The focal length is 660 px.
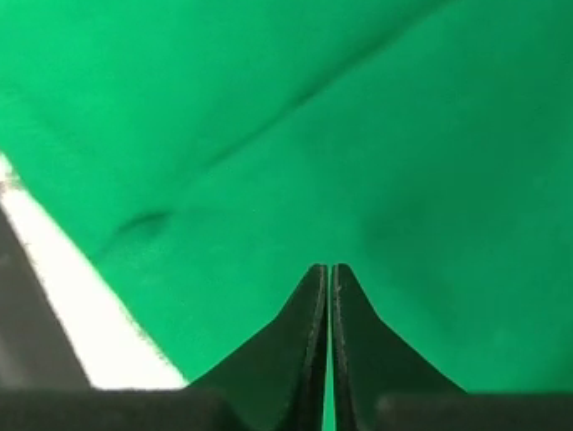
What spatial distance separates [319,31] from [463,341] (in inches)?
3.37

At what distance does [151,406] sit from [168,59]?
0.476 ft

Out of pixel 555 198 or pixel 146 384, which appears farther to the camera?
pixel 146 384

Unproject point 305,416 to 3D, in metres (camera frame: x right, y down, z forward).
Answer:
(0.002, 0.021, 0.069)

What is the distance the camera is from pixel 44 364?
272 mm

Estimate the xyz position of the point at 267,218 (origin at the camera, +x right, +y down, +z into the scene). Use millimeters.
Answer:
(-5, 1, 180)

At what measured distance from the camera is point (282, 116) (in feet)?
0.544

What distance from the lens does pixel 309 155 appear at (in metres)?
0.165

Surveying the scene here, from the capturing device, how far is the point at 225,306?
0.201 metres

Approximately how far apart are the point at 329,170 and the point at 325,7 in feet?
0.131

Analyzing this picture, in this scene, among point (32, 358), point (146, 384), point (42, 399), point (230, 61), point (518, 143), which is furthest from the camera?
point (32, 358)

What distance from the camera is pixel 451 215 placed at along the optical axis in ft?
0.511

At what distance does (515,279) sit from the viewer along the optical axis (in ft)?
0.511

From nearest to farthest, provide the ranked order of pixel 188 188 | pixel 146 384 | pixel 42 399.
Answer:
pixel 42 399
pixel 188 188
pixel 146 384

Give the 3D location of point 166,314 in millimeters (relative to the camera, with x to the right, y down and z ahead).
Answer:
(-38, 31, 213)

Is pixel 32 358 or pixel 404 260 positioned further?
pixel 32 358

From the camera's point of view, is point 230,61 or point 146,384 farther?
point 146,384

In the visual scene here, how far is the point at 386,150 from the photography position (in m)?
0.155

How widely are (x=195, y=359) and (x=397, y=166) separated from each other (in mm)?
100

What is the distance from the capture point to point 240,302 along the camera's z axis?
0.198m

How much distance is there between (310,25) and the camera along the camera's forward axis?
5.86 inches

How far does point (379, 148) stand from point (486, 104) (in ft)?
0.091

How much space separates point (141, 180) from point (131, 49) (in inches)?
1.57
